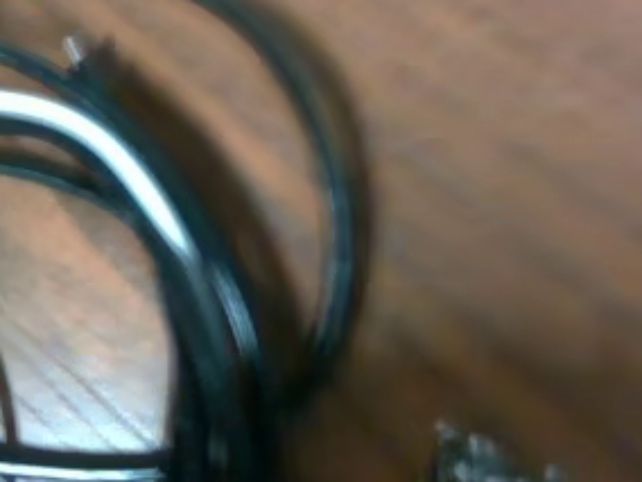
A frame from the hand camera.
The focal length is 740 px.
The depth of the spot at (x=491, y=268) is 126 mm.
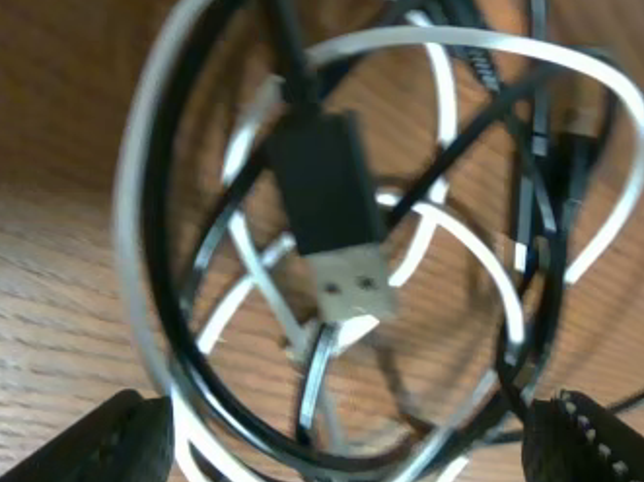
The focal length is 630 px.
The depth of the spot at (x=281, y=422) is 169 mm.
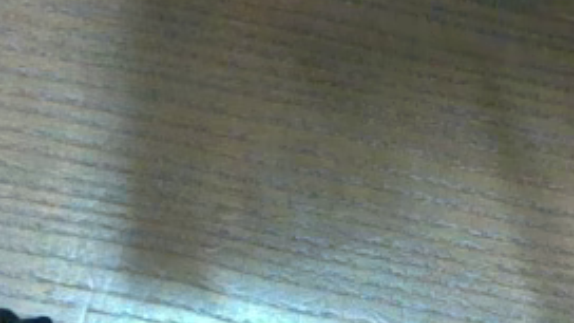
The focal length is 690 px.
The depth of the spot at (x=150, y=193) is 159 mm.
